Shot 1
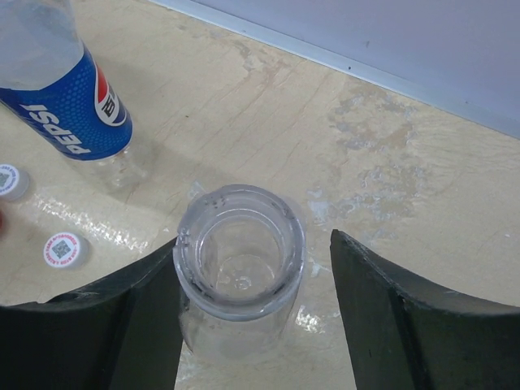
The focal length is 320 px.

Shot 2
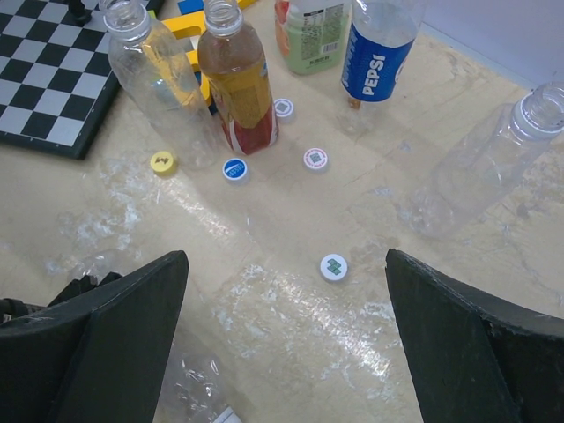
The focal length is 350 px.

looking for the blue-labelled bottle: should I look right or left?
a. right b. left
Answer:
a
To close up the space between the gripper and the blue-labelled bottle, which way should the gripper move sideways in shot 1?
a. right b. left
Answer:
b
